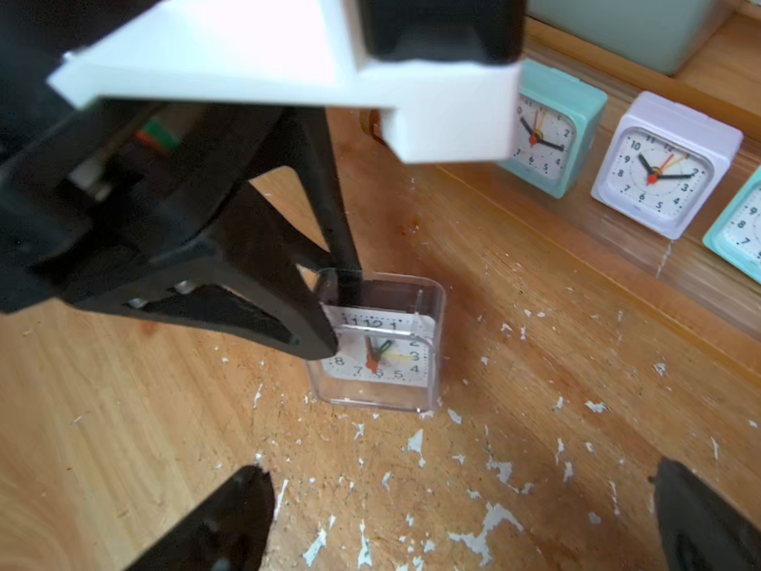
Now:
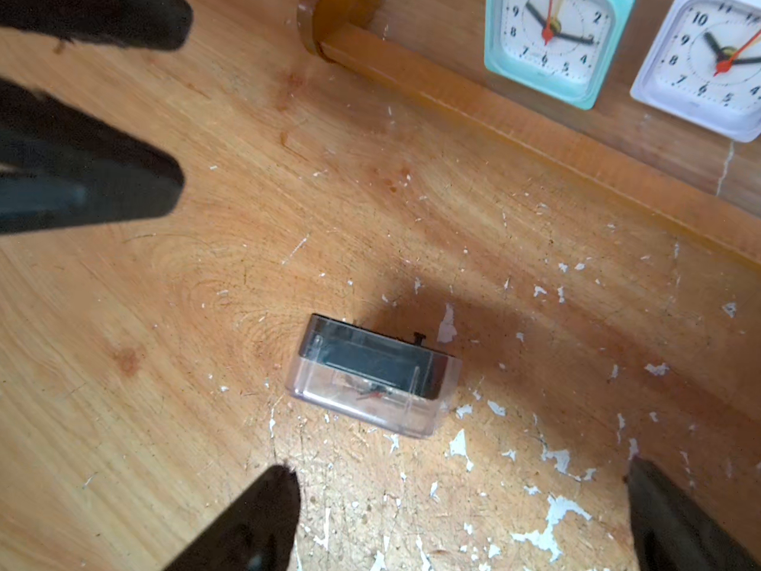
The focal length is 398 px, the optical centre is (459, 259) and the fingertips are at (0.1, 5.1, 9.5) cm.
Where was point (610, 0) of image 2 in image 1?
[574, 121]
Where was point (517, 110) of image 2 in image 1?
[509, 190]
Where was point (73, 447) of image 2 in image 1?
[76, 386]
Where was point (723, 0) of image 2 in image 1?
[648, 133]
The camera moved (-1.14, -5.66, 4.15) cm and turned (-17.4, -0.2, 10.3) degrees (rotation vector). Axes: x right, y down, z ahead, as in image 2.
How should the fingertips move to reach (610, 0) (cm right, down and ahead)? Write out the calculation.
Match in image 1: (574, 121)
Lens distortion: small
With the camera's turn undone = (574, 121) rotated by (17.4, 0.2, -10.3) degrees = (553, -59)
Disparity in y = -59 - 0 = -59 px
Pixels from centre = -59 - 259 = -318 px
Depth = (focal length × move down - pixels from centre × move ahead) / disparity = (398 × (-5.66) - (-318) × 4.15) / (-59) = (-2252.68 - (-1319.7)) / (-59) = -932.98 / (-59) = 15.8 cm
Right of the camera ≈ 6.0 cm
Down from the camera ≈ -9.6 cm
Offset = (right, down, depth) - fingertips = (6.0, -9.6, 15.8) - (0.1, 5.1, 9.5) = (5.9, -14.7, 6.3) cm
Would closing now pinch that exact spot? no
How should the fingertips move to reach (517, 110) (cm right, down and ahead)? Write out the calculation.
Match in image 1: (509, 190)
Lens distortion: small
With the camera's turn undone = (509, 190) rotated by (17.4, 0.2, -10.3) degrees = (490, 45)
Disparity in y = 45 - 110 = -65 px
Pixels from centre = 45 - 259 = -214 px
Depth = (focal length × move down - pixels from centre × move ahead) / disparity = (398 × (-5.66) - (-214) × 4.15) / (-65) = (-2252.68 - (-888.1)) / (-65) = -1364.58 / (-65) = 21.0 cm
Right of the camera ≈ 3.1 cm
Down from the camera ≈ -7.3 cm
Offset = (right, down, depth) - fingertips = (3.1, -7.3, 21.0) - (0.1, 5.1, 9.5) = (3.0, -12.4, 11.5) cm
Would closing now pinch that exact spot? no
